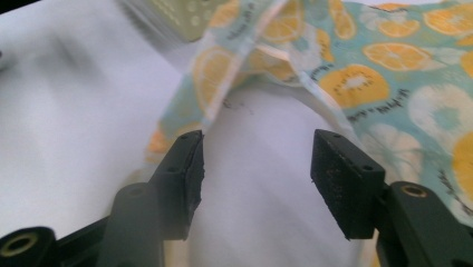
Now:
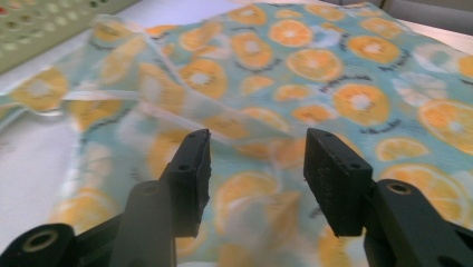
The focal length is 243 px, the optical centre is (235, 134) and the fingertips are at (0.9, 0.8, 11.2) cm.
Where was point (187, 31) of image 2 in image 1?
[427, 11]
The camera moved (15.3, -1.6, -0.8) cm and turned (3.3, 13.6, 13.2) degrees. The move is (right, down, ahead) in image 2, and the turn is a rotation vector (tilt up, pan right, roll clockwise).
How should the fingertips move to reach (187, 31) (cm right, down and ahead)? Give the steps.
Same point in image 1: (427, 11)
Lens distortion: small
With the camera's turn undone = (427, 11) rotated by (-3.3, -13.6, -13.2) degrees = (318, 14)
Parallax in x = 318 - 187 = 131 px
Pixels from centre = 318 - 235 = 83 px
Depth = (focal length * move right - pixels from centre * move ahead) / parallax = (243 * 15.3 - 83 * (-0.8)) / 131 = (3717.9 - (-66.4)) / 131 = 3784.3 / 131 = 28.9 cm
Right of the camera = (x - centre x) * depth / focal length = (187 - 235) * 28.9 / 243 = -5.7 cm
Down from the camera = (y - centre y) * depth / focal length = (31 - 134) * 28.9 / 243 = -12.2 cm
From the fingertips = (right, down, depth) - fingertips = (-5.7, -12.2, 28.9) - (0.9, 0.8, 11.2) = (-6.6, -13.0, 17.7) cm
Between the fingers? no
